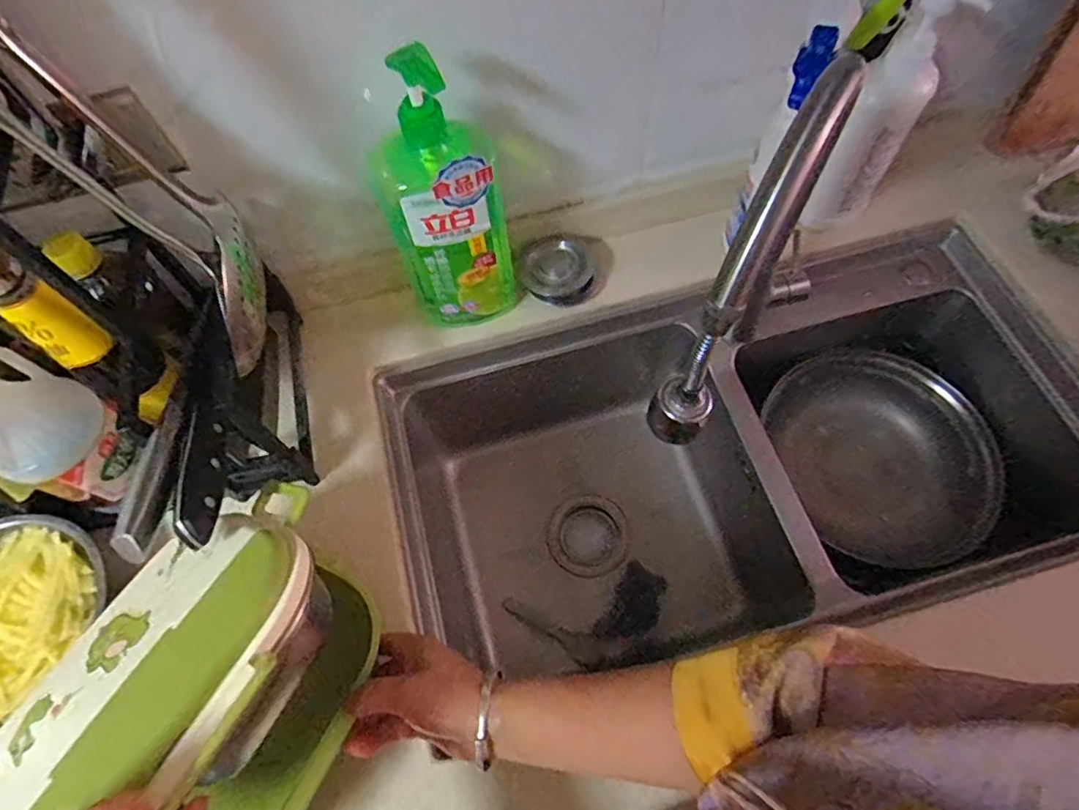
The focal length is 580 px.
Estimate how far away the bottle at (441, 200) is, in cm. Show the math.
Edges: (389, 53), (487, 319)
Actual span ≈ 26.3 cm
Span in the image = √((487 − 389)² + (319 − 53)²) = 283 px
Distance from the camera = focal length × actual span / span in the image = 580 × 26.3 / 283 = 53.9 cm
